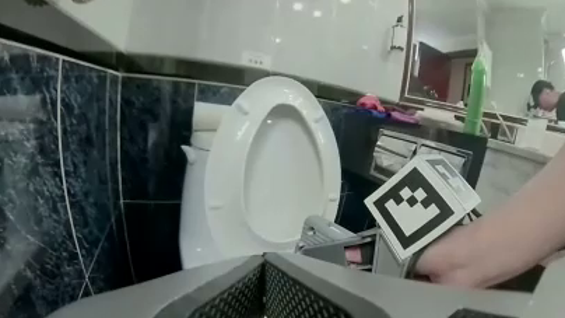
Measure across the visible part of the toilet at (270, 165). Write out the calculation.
Real size ≈ 41.2 cm
Edge pixels: (185, 180), (338, 154)
Apparent size = √((338 - 185)² + (180 - 154)²) = 155 px
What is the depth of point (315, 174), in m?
0.524
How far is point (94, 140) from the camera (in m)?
0.386
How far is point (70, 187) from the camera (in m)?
0.282
